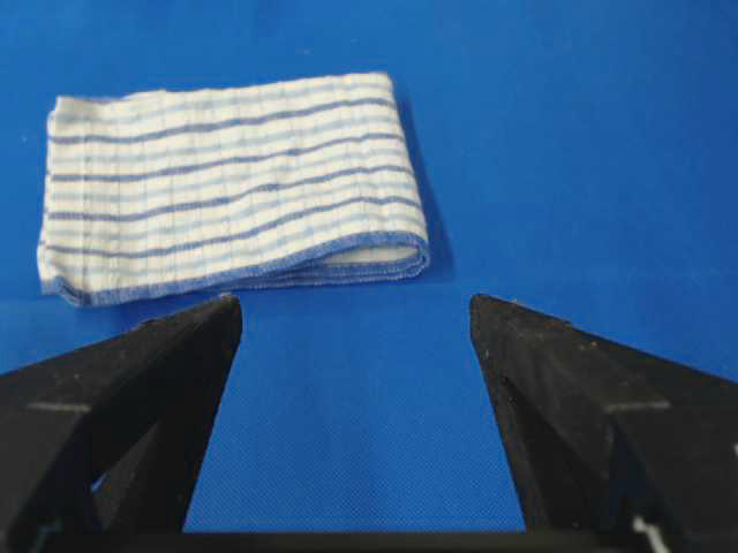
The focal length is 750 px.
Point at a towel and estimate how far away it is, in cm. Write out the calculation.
Pixel: (232, 186)
Edges: (42, 204), (415, 174)
Size in pixels = sqrt((415 - 42)**2 + (204 - 174)**2) = 374 px
Real size ~ 18.3 cm
Distance = focal length * real size / size in pixels = 750 * 18.3 / 374 = 36.7 cm
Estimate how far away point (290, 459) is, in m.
0.296
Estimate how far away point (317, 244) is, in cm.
33.9
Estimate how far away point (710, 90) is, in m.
0.445
